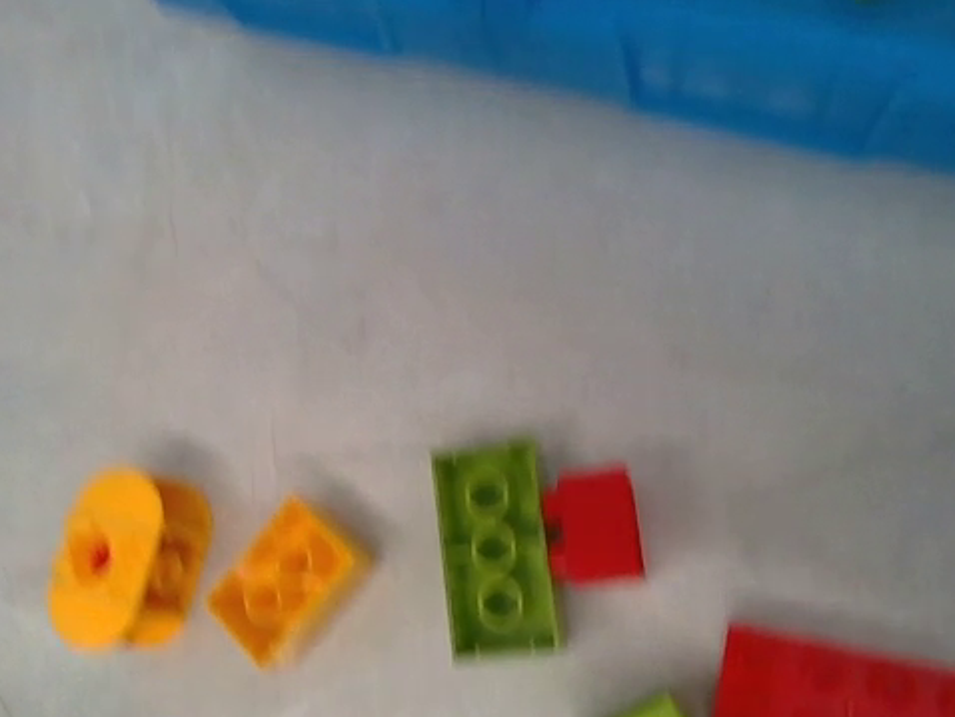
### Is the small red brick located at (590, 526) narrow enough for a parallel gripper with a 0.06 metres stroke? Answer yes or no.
yes

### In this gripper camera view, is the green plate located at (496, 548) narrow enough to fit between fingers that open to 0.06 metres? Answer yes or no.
yes

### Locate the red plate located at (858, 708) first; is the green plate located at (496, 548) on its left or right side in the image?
left

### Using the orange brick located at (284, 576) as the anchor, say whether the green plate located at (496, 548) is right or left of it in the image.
right

